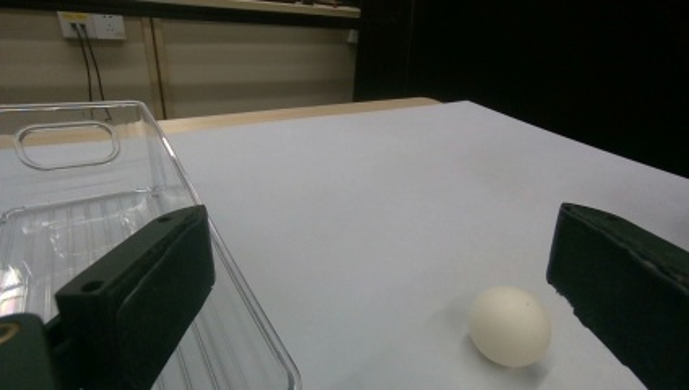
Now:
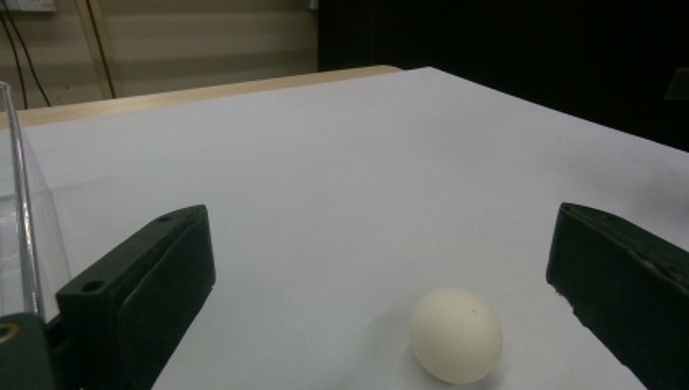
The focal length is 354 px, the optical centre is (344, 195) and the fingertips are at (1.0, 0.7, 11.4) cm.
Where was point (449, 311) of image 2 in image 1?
[506, 303]
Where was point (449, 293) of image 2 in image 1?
[504, 289]
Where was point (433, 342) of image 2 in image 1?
[492, 327]
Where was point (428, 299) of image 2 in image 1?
[484, 295]
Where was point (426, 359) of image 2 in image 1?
[484, 345]
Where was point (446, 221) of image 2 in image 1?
[490, 237]
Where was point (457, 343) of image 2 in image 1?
[514, 329]
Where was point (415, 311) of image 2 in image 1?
[472, 305]
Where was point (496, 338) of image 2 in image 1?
[546, 327]
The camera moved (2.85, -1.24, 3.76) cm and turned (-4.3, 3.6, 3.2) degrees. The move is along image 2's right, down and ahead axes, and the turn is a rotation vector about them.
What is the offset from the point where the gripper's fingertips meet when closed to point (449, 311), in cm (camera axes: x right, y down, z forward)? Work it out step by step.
In image 1: (506, 303)
Lens distortion: small
With the camera's turn undone = (506, 303) rotated by (4.3, -3.6, -3.2) degrees = (482, 264)
Disparity in y = 264 - 311 = -47 px
Pixels from centre = 264 - 195 = 69 px
Depth = (focal length * move down - pixels from centre * move ahead) / disparity = (354 * (-1.24) - 69 * 3.76) / (-47) = (-438.96 - 259.44) / (-47) = -698.4 / (-47) = 14.9 cm
Right of the camera = (x - centre x) * depth / focal length = (449 - 344) * 14.9 / 354 = 4.4 cm
Down from the camera = (y - centre y) * depth / focal length = (311 - 195) * 14.9 / 354 = 4.9 cm
Offset = (right, down, depth) - fingertips = (4.4, 4.9, 14.9) - (1.0, 0.7, 11.4) = (3.4, 4.2, 3.5) cm
Would closing now pinch that exact spot? no
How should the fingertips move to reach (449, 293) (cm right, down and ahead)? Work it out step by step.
In image 1: (504, 289)
Lens distortion: small
With the camera's turn undone = (504, 289) rotated by (4.3, -3.6, -3.2) degrees = (480, 251)
Disparity in y = 251 - 293 = -42 px
Pixels from centre = 251 - 195 = 56 px
Depth = (focal length * move down - pixels from centre * move ahead) / disparity = (354 * (-1.24) - 56 * 3.76) / (-42) = (-438.96 - 210.56) / (-42) = -649.52 / (-42) = 15.5 cm
Right of the camera = (x - centre x) * depth / focal length = (449 - 344) * 15.5 / 354 = 4.6 cm
Down from the camera = (y - centre y) * depth / focal length = (293 - 195) * 15.5 / 354 = 4.3 cm
Offset = (right, down, depth) - fingertips = (4.6, 4.3, 15.5) - (1.0, 0.7, 11.4) = (3.6, 3.6, 4.1) cm
Would closing now pinch that exact spot? no
